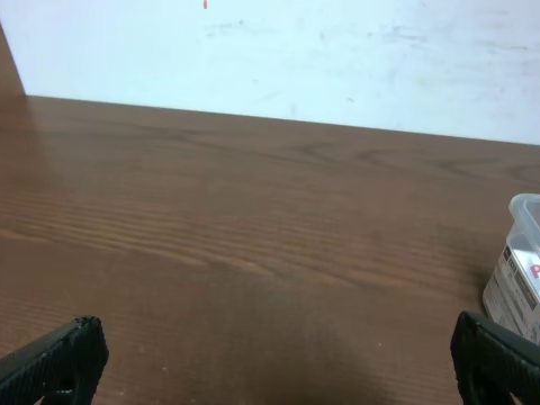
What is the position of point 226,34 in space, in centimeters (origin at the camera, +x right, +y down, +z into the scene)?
(-6.6, -25.7, 55.7)

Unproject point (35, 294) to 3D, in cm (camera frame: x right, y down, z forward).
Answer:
(-19.5, 7.6, 30.1)

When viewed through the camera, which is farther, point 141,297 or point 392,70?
point 392,70

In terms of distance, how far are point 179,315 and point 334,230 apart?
180 mm

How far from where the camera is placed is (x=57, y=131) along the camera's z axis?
21.82 inches

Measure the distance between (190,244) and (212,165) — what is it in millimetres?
155

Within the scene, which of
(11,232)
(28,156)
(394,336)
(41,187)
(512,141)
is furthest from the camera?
(512,141)

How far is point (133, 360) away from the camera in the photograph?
0.257 meters

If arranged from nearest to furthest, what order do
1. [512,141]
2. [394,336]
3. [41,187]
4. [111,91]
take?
[394,336], [41,187], [512,141], [111,91]

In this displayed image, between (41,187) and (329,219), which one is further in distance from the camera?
(41,187)

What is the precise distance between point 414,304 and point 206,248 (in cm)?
19.5

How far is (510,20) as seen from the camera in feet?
1.594

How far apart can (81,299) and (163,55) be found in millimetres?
435

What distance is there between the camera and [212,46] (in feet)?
1.875

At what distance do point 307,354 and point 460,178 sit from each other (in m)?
0.345

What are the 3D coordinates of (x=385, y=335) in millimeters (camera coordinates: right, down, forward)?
(89, 103, 282)

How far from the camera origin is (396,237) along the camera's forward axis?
0.379 meters

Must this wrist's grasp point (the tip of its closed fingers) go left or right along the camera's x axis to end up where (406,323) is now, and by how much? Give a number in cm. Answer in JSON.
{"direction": "right", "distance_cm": 11.1}

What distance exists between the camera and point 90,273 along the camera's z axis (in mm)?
322

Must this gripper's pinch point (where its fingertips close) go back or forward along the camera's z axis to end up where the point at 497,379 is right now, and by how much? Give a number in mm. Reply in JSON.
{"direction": "back", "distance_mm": 25}

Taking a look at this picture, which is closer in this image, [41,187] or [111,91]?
[41,187]

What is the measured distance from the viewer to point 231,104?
62.2 centimetres

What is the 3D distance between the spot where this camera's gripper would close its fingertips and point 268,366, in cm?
18.3

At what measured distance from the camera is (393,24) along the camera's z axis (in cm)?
51.2

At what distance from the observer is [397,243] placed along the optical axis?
372mm

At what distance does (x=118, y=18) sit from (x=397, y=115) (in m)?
0.468

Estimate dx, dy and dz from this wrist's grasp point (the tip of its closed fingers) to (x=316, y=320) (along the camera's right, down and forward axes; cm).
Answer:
(3.8, 6.0, 19.7)
